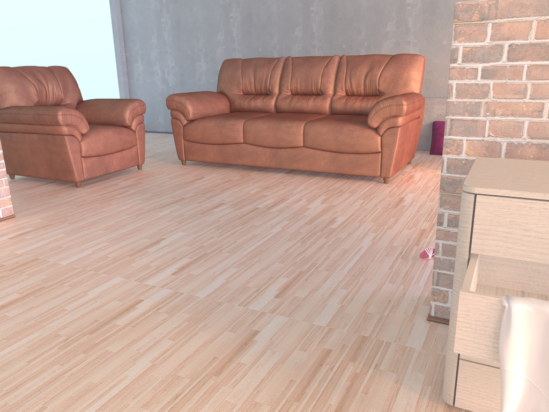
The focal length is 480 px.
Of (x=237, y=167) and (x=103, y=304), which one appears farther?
(x=237, y=167)

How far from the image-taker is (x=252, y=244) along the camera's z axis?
2456 mm

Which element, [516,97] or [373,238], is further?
[373,238]

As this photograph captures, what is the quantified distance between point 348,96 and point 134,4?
3660 mm

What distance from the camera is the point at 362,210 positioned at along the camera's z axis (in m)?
2.99

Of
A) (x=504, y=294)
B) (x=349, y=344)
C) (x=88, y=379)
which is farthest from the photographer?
(x=349, y=344)

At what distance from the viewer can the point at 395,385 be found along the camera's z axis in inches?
53.7

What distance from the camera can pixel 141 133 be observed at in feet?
13.9

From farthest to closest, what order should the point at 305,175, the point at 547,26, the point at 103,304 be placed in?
the point at 305,175 → the point at 103,304 → the point at 547,26

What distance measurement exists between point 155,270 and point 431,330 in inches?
47.7

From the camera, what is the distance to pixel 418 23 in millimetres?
4820

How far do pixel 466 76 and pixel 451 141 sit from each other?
20cm

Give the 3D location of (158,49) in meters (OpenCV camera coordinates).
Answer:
(-1.55, -2.09, 6.34)

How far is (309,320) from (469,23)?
1099 millimetres

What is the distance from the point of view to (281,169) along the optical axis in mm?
4217

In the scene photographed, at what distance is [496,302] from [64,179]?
3503mm

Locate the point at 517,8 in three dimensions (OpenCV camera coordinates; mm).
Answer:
(685, -557, 1339)

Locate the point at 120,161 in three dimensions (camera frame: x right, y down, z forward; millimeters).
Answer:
(-1312, -376, 4046)

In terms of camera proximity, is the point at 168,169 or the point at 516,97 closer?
the point at 516,97

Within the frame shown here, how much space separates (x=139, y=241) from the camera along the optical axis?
8.33ft

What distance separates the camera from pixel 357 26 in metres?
5.10

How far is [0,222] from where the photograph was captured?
290cm

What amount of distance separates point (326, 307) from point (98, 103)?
3290 millimetres
